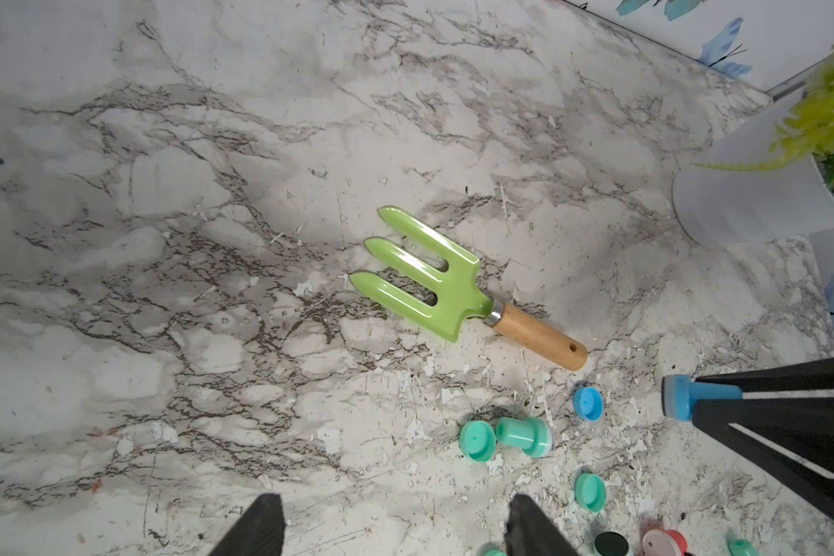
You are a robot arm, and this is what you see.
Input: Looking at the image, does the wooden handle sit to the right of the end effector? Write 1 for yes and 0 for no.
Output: 1
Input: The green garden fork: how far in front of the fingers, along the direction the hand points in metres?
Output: It's 0.182 metres.
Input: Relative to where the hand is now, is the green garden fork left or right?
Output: Right, no doubt.
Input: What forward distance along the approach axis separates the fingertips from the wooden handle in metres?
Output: That'd be 0.170 metres.
